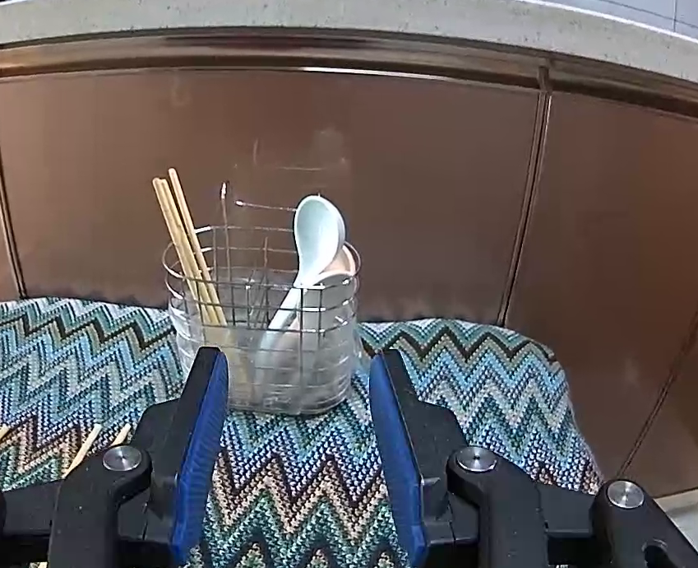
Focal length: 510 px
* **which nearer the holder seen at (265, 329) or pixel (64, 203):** The holder seen at (265, 329).
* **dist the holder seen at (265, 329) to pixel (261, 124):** 19.4cm.
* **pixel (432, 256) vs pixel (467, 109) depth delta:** 7.5cm.
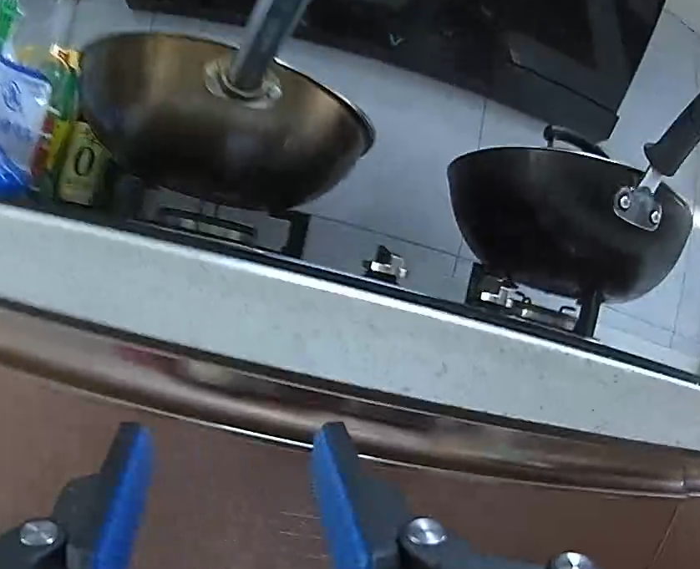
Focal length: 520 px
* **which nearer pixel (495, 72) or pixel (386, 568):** Pixel (386, 568).
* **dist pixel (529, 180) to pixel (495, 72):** 42.5cm.
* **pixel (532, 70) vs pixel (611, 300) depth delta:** 24.1cm.
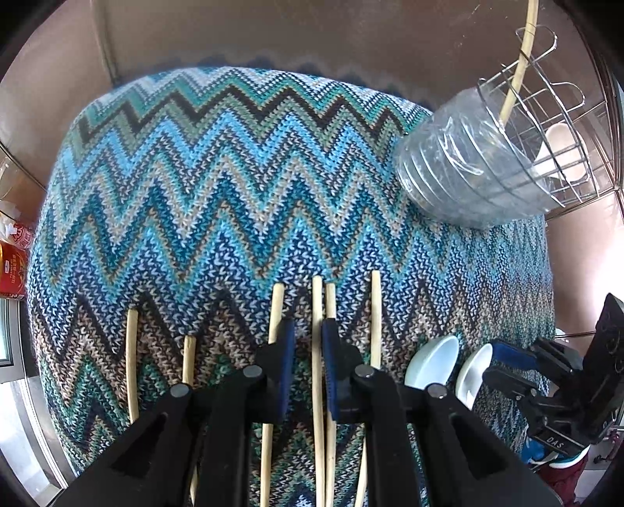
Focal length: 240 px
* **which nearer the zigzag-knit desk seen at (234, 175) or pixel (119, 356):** Pixel (119, 356).
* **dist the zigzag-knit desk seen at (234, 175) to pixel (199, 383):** 11.7cm.
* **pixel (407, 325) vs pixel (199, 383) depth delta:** 4.0cm.
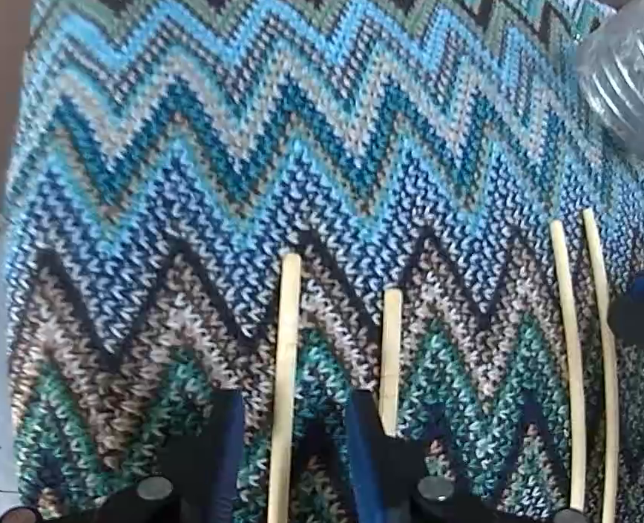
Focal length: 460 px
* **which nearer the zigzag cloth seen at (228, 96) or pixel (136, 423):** Pixel (136, 423).
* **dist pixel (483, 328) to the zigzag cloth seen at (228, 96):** 12.5cm.
